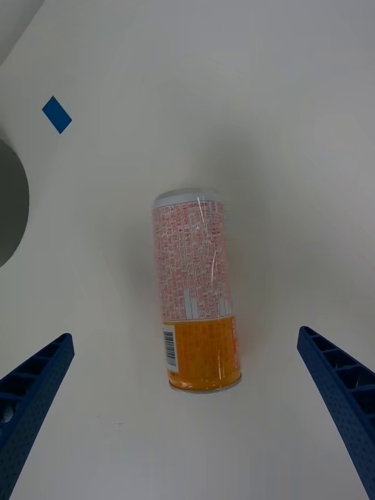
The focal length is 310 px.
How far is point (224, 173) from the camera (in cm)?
24.2
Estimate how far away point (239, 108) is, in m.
0.240
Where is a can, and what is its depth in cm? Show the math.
Location: (195, 289)
Edges: (183, 190), (206, 390)
Span in pixels = √((206 − 183)² + (390 − 190)²) = 201 px
Physical span ≈ 12.9 cm
Depth = focal length × physical span / span in pixels = 310 × 12.9 / 201 = 19.9 cm
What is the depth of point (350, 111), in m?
0.212
